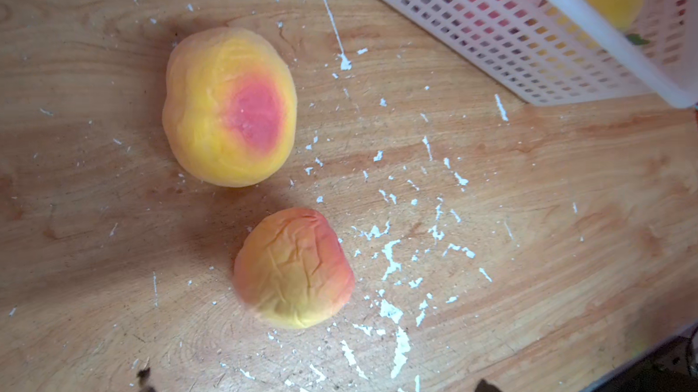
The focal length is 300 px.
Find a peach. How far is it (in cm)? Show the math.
Location: (294, 280)
Endpoints: (266, 218), (313, 324)
Apparent span = sqrt((313 - 266)^2 + (324 - 218)^2) = 116 px
Actual span: about 6.2 cm
Distance = focal length * actual span / apparent span = 300 * 6.2 / 116 = 16.0 cm
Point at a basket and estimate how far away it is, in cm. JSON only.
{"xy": [525, 29], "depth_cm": 21.6}
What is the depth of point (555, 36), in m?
0.210
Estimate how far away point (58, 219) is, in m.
0.176
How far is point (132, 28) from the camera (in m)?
0.193
